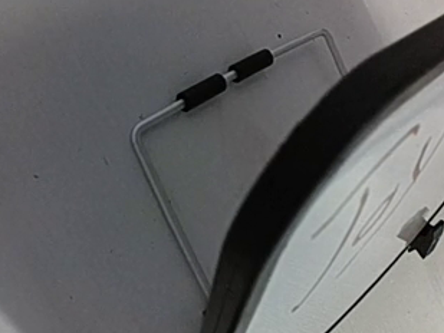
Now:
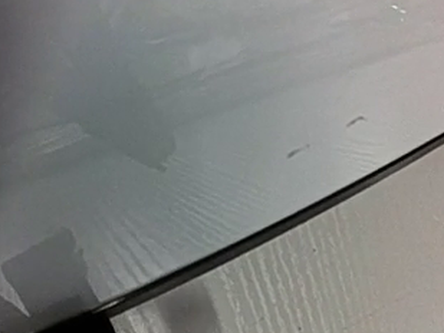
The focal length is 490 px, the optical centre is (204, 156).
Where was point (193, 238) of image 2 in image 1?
[294, 329]
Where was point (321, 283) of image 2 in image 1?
[345, 327]
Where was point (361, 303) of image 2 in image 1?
[364, 329]
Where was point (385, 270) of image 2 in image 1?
[372, 311]
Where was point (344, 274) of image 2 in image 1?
[354, 320]
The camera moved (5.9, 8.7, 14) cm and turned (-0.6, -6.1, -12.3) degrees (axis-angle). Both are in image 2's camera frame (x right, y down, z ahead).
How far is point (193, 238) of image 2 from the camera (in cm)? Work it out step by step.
Match in image 1: (294, 329)
Lens distortion: too large to triangulate
Depth ~ 11.7 cm
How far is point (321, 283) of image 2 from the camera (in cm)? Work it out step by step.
Match in image 1: (345, 327)
Lens distortion: too large to triangulate
Depth ~ 13.4 cm
